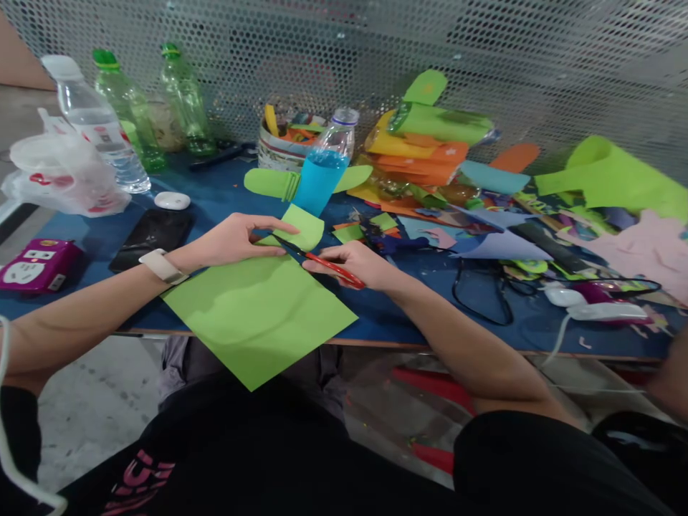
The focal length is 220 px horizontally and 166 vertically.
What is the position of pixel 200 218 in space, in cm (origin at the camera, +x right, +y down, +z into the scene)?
(-25.9, -9.8, 35.7)

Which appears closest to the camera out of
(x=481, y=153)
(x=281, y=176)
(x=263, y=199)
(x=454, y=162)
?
(x=281, y=176)

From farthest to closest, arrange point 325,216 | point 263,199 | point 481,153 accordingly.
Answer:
point 481,153, point 325,216, point 263,199

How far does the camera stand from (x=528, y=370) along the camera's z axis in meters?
0.35

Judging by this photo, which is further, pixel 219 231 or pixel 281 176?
pixel 281 176

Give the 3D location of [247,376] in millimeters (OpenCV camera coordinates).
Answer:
(-124, 209, 268)

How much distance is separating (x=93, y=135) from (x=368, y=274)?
450 mm

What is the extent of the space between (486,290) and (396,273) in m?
0.26

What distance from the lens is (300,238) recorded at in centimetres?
31.7

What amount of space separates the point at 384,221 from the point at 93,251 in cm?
53.3

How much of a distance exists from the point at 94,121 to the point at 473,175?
75.0 cm

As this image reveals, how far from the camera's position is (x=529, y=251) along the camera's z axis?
1.765 ft

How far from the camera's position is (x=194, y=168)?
0.42 meters

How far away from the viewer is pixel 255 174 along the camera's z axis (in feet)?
1.10

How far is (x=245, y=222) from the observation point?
26.1 cm

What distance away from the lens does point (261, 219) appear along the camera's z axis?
0.27 metres

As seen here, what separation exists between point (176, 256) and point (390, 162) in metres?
0.52

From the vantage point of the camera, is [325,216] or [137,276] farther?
[325,216]

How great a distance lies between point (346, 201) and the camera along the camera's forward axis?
0.53 metres

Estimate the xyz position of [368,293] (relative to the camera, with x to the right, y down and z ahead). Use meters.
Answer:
(0.035, 0.075, 0.384)

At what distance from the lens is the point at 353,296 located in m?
0.38

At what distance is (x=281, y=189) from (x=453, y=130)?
1.182 ft

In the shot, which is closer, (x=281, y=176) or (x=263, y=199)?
(x=281, y=176)
